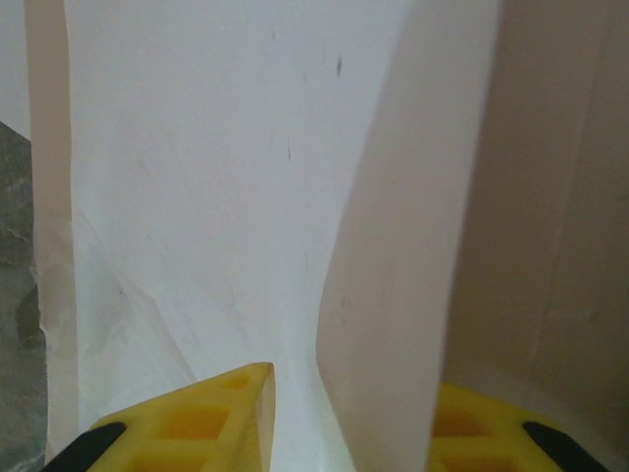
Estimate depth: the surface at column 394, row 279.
0.110 m
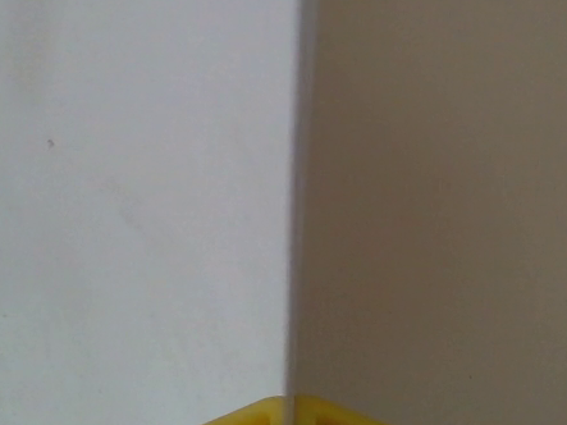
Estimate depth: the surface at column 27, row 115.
0.149 m
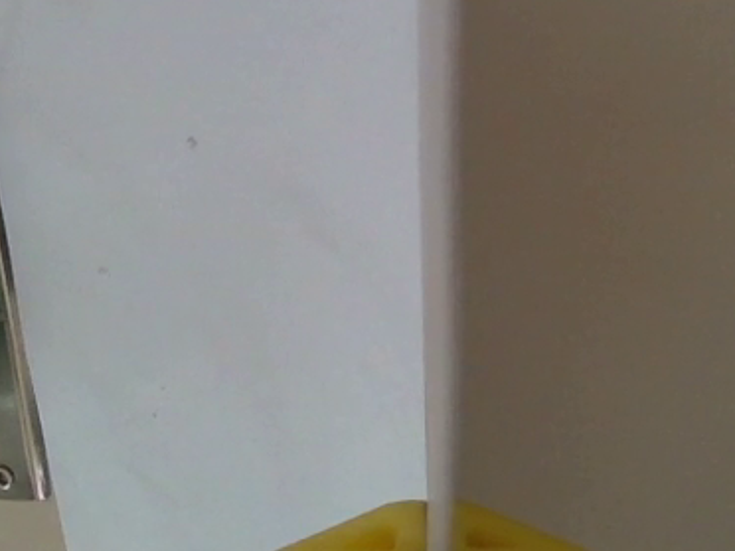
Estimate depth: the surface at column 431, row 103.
0.142 m
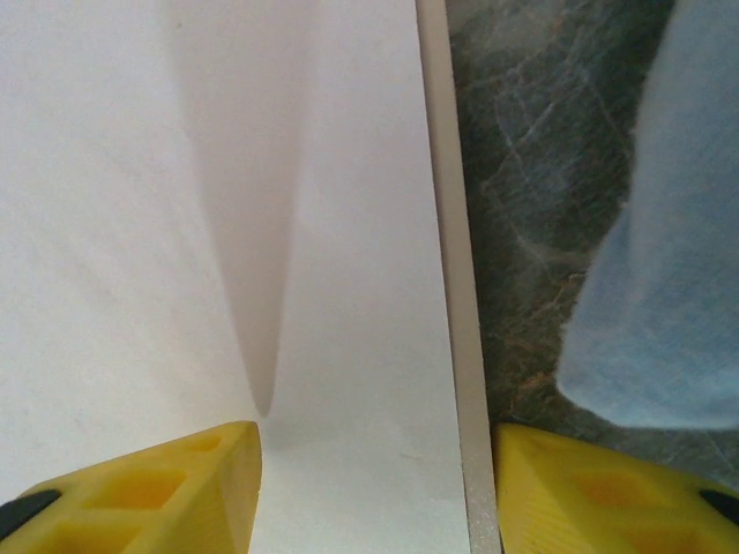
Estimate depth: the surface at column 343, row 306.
0.086 m
